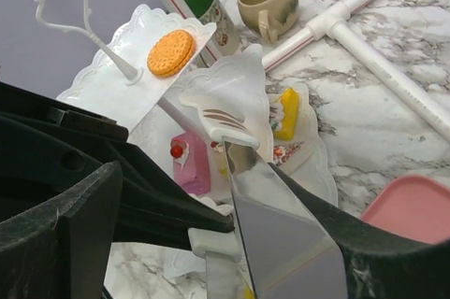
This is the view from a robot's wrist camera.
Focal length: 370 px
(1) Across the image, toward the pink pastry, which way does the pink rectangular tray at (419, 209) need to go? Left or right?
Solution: left
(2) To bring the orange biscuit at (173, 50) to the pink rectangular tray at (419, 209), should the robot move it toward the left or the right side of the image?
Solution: right
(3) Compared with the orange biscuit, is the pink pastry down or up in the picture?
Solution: down
